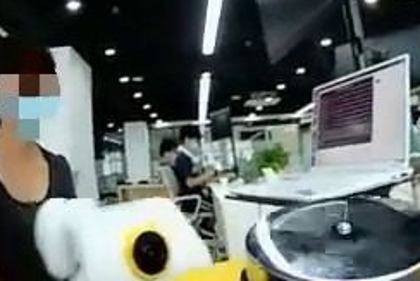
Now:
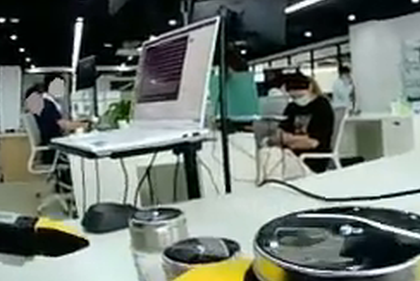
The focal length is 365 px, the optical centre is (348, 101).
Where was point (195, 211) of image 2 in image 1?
out of view
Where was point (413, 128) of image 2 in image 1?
out of view
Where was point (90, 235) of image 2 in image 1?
out of view
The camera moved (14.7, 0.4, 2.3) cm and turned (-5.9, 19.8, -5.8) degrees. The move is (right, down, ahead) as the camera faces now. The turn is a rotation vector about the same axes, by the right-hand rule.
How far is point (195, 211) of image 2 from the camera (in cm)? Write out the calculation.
Same point in image 1: out of view, so can't triangulate
Depth by eye ≈ 52.7 cm
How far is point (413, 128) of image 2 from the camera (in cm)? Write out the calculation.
Same point in image 1: out of view, so can't triangulate
Depth by eye ≈ 336.8 cm
